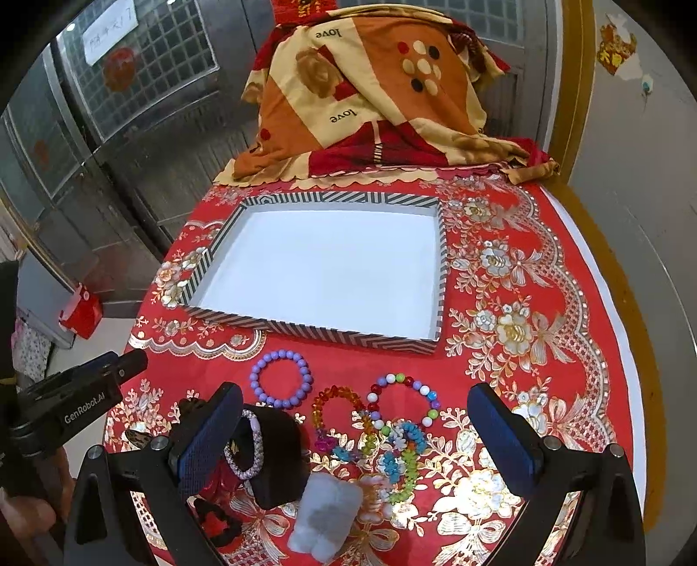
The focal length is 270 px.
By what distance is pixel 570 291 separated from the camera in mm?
278

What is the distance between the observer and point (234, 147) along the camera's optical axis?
70.3cm

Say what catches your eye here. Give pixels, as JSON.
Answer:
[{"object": "purple bracelet", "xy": [282, 380]}]

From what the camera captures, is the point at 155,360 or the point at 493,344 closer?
the point at 493,344

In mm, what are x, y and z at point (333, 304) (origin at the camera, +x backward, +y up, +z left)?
(-315, 5, 20)

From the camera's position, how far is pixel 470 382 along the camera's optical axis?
9.69 inches

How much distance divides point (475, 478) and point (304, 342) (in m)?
0.231

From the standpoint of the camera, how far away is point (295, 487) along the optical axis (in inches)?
7.91

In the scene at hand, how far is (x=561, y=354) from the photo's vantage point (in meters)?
0.239

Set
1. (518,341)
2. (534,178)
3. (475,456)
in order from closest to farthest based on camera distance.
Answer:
(475,456), (518,341), (534,178)

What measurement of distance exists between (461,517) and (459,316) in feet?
0.710

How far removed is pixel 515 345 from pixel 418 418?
0.136m

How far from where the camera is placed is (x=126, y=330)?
1.452m

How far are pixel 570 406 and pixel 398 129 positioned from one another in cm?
55.7

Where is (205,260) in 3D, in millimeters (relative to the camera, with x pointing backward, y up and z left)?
(-353, 72, 217)

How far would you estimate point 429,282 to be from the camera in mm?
314

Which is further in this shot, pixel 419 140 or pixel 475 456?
pixel 419 140

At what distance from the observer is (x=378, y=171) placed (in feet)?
1.523
